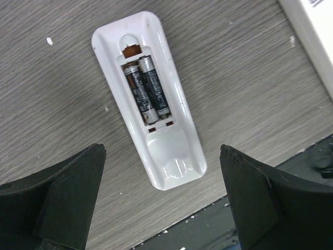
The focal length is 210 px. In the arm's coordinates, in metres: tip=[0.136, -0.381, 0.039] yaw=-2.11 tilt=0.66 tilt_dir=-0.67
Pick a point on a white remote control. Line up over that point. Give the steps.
White remote control: pixel (174, 157)
Spot straight below the gripper: (161, 146)
Error right in the image ~ 0.011 m
Error up in the image ~ -0.010 m
Image right, in the arm's axes = (cos(yaw), sin(yaw)) = (cos(-2.11), sin(-2.11)) = (-0.513, -0.858)
Image up, in the arm's axes = (-sin(yaw), cos(yaw)) = (0.858, -0.513)
Move = error right * image right + error up * image up = 0.011 * (-0.513, -0.858) + (-0.010) * (0.858, -0.513) = (-0.014, -0.004) m
New position = tip + move = (0.136, -0.381) + (-0.014, -0.004) = (0.122, -0.385) m
Distance to move = sqrt((-0.014)**2 + (-0.004)**2) = 0.015 m
Lined up already (within 0.02 m)? 0.015 < 0.02, so yes
